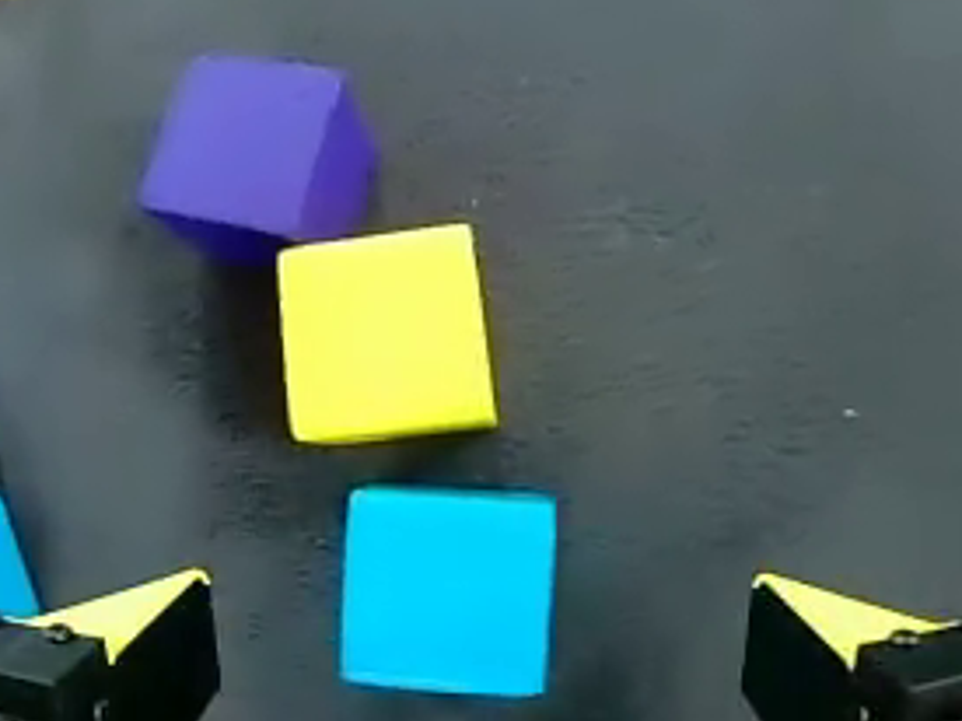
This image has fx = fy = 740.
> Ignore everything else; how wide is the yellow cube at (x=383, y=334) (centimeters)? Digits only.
3.1
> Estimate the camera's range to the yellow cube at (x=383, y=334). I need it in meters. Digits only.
0.109
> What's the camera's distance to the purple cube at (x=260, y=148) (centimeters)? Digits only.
11.5
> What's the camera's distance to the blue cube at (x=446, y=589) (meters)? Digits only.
0.103
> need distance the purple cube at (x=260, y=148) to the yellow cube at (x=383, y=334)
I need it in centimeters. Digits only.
3.7
